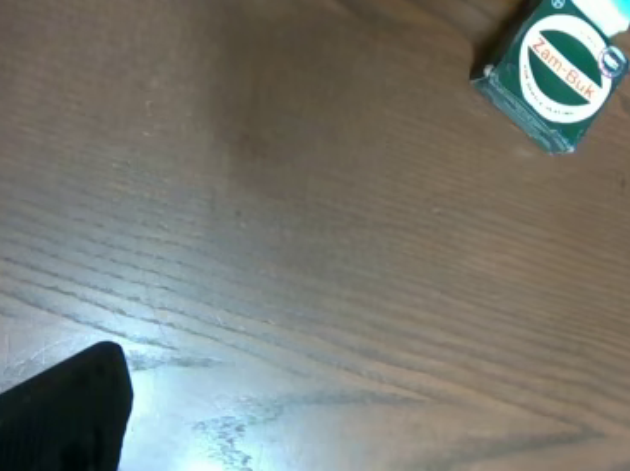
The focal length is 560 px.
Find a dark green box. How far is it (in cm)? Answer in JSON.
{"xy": [550, 77], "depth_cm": 28.5}
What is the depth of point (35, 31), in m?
0.243
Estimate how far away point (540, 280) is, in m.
0.311
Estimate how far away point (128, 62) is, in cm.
25.3
